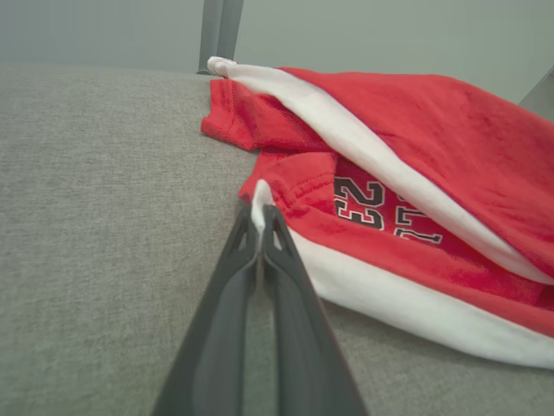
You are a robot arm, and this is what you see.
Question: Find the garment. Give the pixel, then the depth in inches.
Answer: (430, 191), 5.7 inches

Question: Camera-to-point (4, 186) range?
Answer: Around 4.4 inches

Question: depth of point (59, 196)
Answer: Around 4.6 inches

